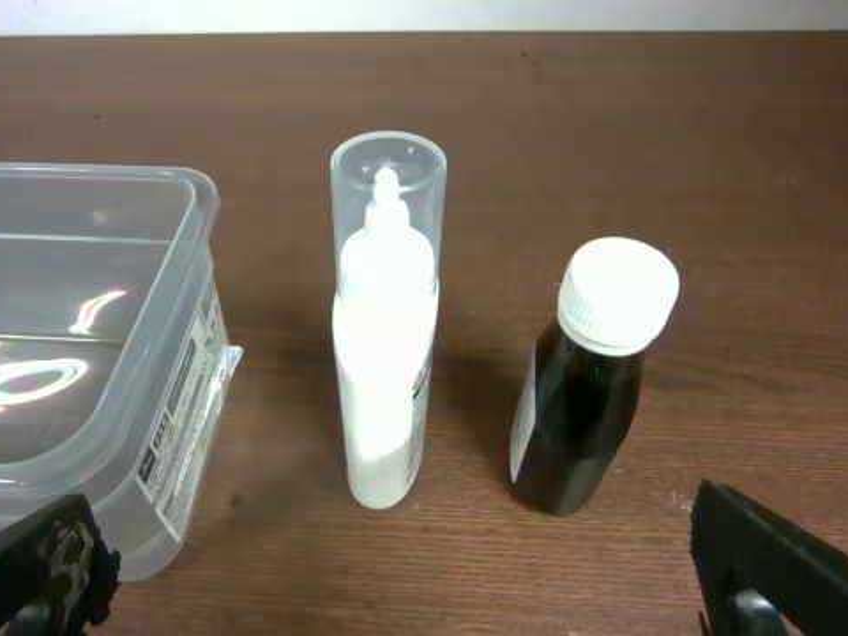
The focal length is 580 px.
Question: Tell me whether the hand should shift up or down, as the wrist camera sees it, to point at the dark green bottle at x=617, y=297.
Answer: up

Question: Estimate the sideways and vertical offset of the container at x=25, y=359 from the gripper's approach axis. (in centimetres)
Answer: left 17.5, down 6.7

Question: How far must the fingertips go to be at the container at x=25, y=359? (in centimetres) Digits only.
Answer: 25.8

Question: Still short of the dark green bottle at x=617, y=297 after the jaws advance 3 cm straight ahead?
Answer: yes

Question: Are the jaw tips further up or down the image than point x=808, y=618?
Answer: up

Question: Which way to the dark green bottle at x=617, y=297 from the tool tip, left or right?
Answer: right

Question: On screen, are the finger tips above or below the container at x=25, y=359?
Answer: below

